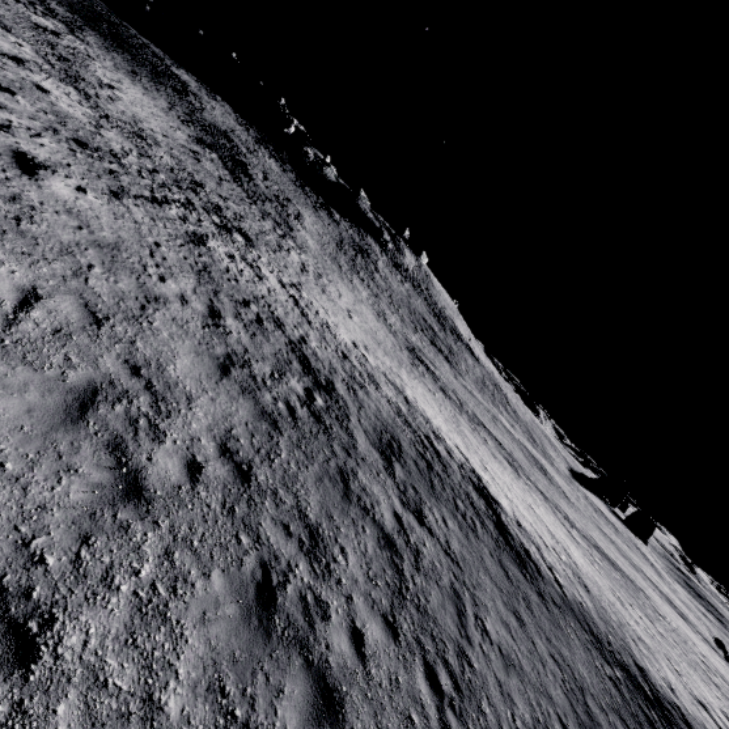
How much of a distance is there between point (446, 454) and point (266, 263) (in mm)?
13812

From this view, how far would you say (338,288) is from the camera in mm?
36274

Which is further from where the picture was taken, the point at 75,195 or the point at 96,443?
the point at 75,195

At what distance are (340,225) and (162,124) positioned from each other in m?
32.4

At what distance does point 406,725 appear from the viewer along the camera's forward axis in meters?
6.42

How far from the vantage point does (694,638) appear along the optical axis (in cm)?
3115

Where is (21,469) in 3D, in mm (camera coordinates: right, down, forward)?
(-4257, 1318, 5345)

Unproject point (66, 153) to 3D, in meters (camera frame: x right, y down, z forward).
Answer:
(-9.11, -6.42, 13.62)

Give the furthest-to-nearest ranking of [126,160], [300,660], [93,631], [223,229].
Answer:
[223,229] > [126,160] > [300,660] > [93,631]

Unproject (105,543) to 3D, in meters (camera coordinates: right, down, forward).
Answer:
(-3.29, 2.30, 5.37)

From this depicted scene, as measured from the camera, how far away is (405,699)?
6779mm

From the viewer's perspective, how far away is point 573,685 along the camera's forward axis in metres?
10.8

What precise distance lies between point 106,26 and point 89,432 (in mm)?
59311

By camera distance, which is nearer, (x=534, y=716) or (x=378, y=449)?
(x=534, y=716)

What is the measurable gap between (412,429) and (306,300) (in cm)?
980

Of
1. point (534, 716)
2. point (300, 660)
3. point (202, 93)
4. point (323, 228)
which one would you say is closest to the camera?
point (300, 660)

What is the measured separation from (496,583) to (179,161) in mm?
30020

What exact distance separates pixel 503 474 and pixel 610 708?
15031mm

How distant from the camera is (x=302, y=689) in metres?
5.74

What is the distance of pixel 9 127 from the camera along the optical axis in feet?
39.3

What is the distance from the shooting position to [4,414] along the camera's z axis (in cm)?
570

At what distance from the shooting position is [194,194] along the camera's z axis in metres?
23.6
